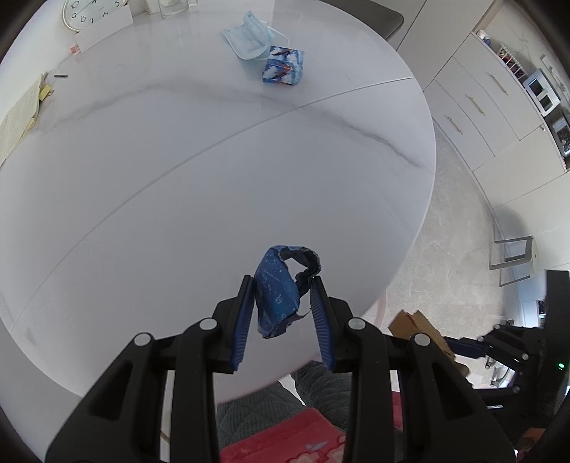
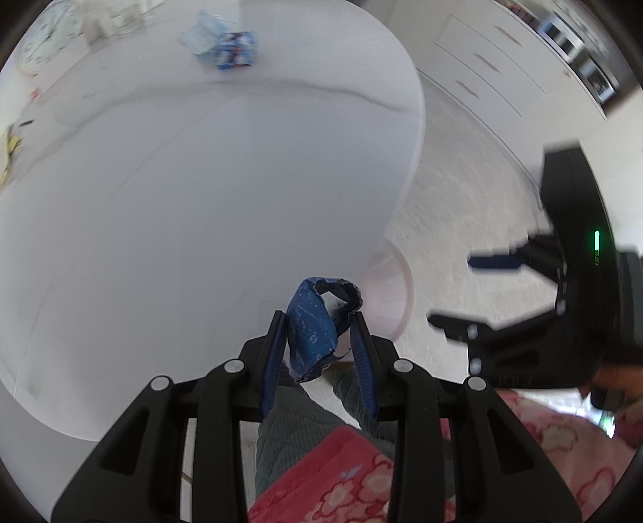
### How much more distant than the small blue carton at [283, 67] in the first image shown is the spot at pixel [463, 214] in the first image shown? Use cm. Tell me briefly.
The gap is 96.9 centimetres.

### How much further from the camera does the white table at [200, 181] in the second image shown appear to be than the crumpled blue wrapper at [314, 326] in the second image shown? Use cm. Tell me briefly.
Roughly 10.7 centimetres.

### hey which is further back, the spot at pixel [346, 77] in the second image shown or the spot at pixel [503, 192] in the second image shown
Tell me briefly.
The spot at pixel [503, 192] in the second image shown is more distant.

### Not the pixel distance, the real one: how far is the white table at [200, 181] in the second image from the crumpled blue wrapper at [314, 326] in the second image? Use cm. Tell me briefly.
Estimated: 18.4 centimetres.

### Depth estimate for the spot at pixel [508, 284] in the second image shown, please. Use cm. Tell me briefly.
I'd estimate 109.8 centimetres.

